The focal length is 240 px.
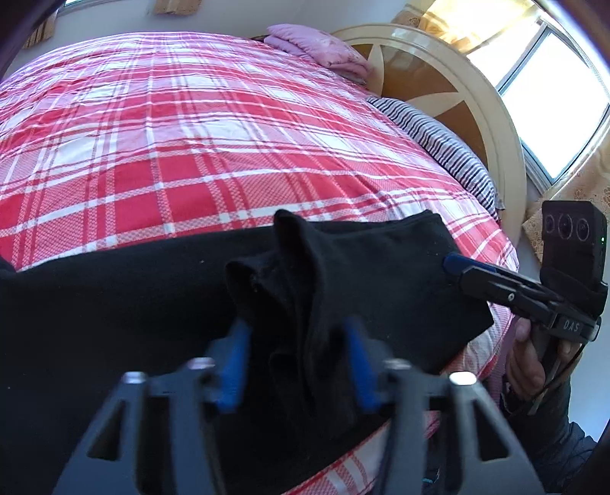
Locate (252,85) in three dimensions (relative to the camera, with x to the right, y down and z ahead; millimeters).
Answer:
(-81, -314, 329)

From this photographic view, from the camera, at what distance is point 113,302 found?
86 mm

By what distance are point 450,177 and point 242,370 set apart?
0.691 meters

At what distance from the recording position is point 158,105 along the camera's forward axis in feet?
0.650

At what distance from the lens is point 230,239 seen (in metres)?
0.137

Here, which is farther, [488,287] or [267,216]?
[267,216]

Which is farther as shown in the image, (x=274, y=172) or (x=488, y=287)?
(x=274, y=172)

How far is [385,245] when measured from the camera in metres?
0.174

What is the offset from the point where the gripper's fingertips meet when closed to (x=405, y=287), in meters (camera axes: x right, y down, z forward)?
(0.080, -0.014, 0.028)

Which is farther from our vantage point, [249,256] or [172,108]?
[172,108]

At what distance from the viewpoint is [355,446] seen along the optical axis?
0.366 ft

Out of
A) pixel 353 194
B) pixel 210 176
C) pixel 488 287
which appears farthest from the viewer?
pixel 353 194

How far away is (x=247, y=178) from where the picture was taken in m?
0.181

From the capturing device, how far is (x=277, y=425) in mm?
97

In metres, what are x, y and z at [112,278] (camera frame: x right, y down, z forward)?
(-0.094, 0.009, 0.090)

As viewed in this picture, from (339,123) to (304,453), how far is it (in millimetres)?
472

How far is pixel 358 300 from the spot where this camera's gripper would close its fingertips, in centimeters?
3.9

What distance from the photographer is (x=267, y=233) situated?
0.490 feet

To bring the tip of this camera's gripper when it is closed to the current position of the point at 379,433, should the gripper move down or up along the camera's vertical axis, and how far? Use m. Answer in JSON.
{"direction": "down", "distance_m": 0.088}

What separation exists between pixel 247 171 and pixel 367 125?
44.5cm

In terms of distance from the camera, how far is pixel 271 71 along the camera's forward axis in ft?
1.473

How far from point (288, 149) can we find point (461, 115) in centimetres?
105.0

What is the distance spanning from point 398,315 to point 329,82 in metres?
0.805

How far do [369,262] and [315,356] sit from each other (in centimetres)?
8.3

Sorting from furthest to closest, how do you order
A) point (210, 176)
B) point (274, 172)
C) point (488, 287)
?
point (274, 172) → point (210, 176) → point (488, 287)

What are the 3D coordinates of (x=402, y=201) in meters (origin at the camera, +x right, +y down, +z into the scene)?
(0.124, -0.068, 0.251)

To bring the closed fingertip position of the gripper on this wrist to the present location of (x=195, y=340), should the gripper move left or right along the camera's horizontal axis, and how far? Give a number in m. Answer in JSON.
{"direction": "left", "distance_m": 0.049}
